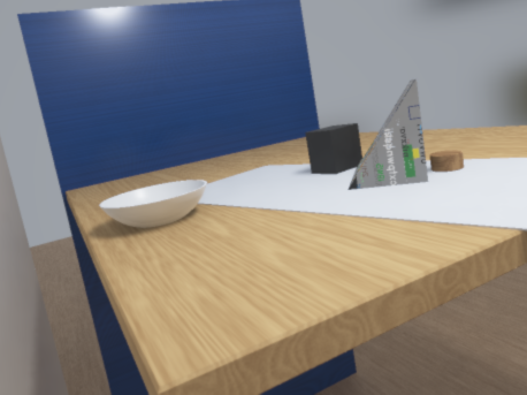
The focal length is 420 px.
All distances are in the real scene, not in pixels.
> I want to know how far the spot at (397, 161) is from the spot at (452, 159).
8.1 cm
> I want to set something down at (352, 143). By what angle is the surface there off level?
90°
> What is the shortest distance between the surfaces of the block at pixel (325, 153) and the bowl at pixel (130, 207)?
19.5 cm
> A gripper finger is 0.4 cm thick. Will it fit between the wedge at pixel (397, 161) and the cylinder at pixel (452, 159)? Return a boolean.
True
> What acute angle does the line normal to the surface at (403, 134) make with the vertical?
90°
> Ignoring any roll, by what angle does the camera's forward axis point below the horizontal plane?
12°
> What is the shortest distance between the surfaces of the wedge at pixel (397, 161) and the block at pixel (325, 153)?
0.7 cm
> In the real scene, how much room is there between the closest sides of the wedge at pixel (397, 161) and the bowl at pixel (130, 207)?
18.3 cm
